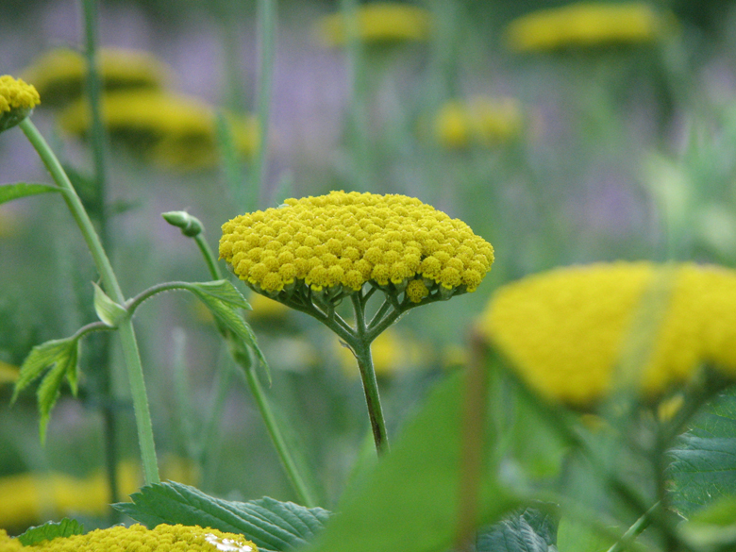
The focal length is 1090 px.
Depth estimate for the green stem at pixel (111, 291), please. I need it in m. 0.366m.
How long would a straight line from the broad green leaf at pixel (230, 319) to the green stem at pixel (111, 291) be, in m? 0.046m.
